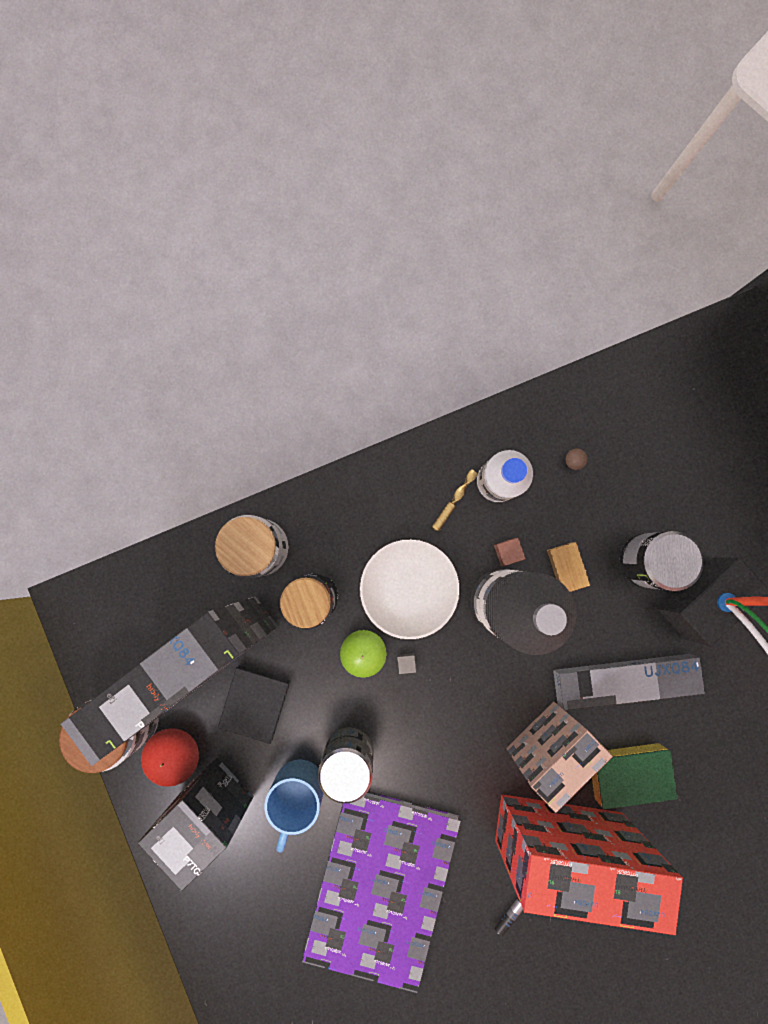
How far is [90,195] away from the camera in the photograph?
184.5cm

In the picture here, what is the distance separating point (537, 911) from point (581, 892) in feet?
0.169

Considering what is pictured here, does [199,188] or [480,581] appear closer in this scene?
[480,581]

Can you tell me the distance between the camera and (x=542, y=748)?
3.152 ft

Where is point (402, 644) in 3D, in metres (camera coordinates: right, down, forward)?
(0.025, 0.181, 1.076)

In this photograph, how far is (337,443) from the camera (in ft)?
5.955

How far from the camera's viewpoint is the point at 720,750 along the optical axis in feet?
3.510

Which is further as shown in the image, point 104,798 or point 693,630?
point 104,798

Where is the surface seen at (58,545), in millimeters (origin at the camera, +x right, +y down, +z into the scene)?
(-744, 77, 1800)

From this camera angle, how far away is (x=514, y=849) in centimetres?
93.7

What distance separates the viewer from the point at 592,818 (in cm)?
101.6

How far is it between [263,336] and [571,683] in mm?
1141

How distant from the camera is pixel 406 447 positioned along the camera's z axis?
3.580ft

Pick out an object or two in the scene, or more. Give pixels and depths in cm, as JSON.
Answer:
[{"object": "box", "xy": [197, 824], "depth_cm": 87.9}]

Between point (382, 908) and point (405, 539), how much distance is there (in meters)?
0.486

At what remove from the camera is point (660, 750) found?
3.390 feet

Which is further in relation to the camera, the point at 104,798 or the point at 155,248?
the point at 155,248

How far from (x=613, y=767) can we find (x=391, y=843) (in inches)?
12.12
